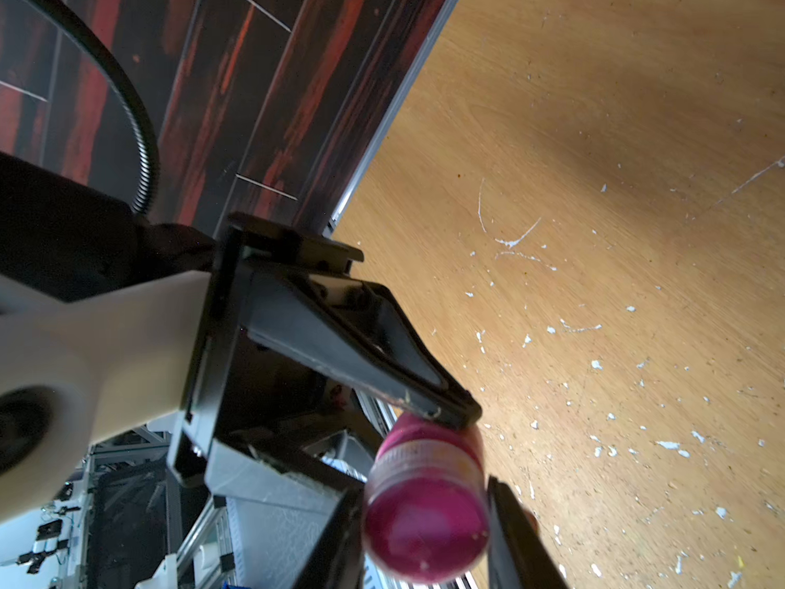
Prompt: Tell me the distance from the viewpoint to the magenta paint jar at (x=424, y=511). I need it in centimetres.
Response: 7.9 cm, roughly.

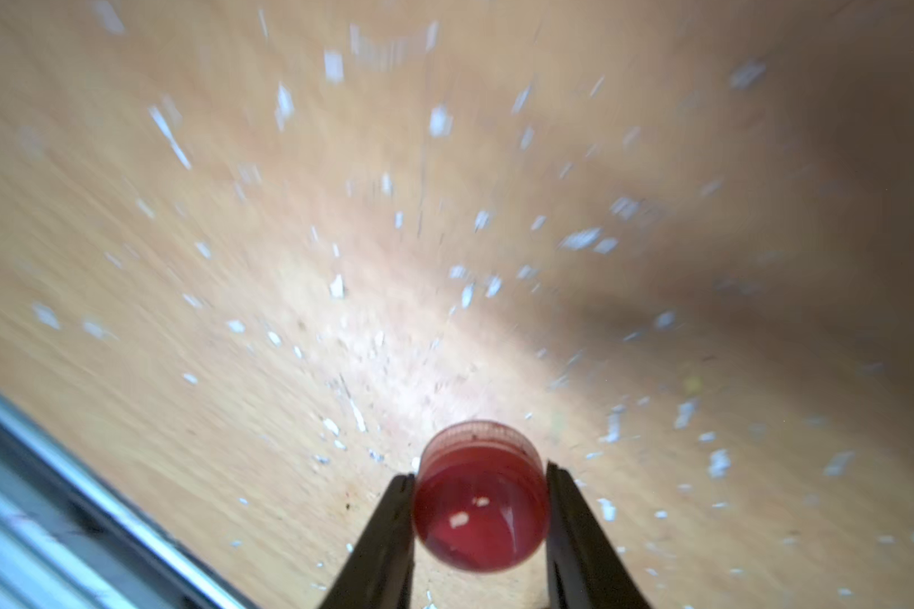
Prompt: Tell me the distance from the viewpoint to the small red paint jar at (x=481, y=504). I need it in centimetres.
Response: 7.8 cm, roughly.

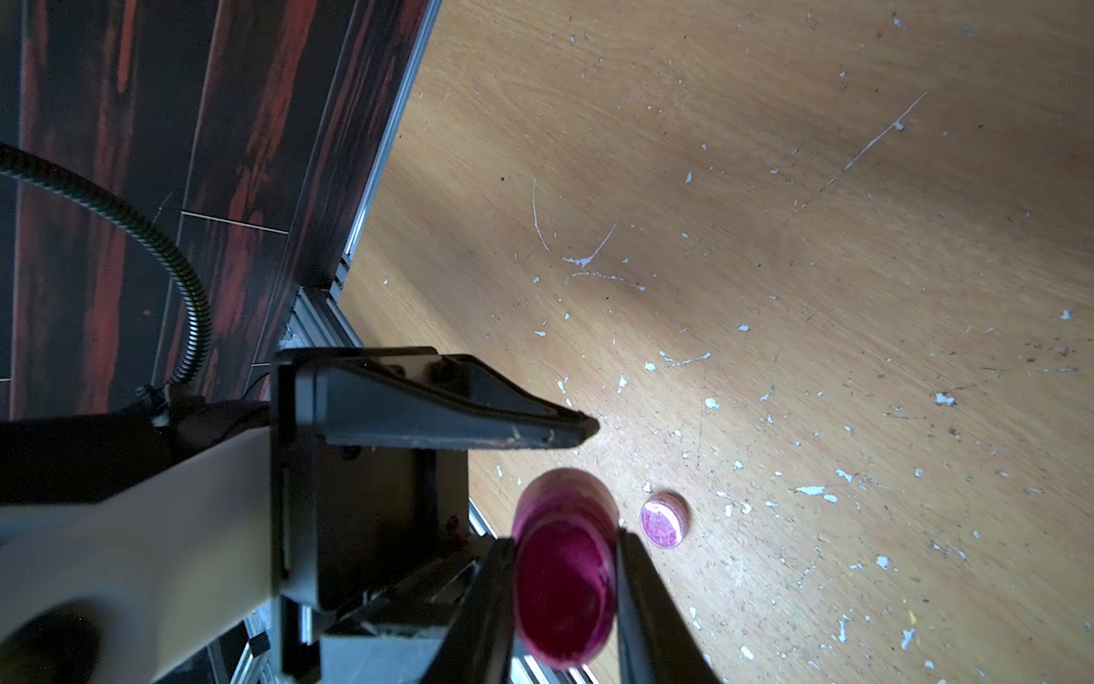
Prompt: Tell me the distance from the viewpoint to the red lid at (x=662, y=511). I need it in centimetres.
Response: 27.8 cm, roughly.

